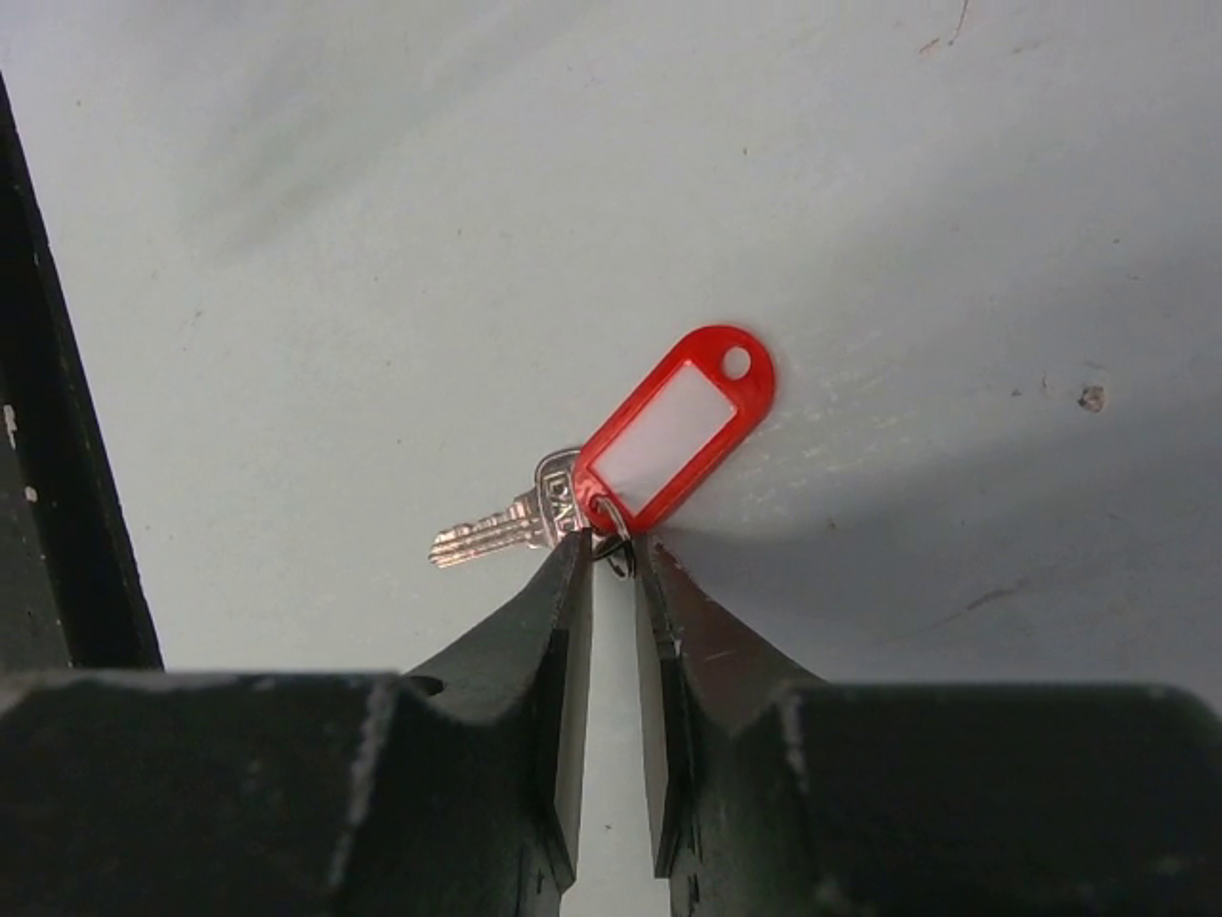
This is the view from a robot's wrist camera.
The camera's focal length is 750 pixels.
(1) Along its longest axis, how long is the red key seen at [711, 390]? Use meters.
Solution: 0.050 m.
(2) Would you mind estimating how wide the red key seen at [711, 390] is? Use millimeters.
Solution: 23 mm.
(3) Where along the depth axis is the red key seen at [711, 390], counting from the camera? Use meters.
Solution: 0.145 m.
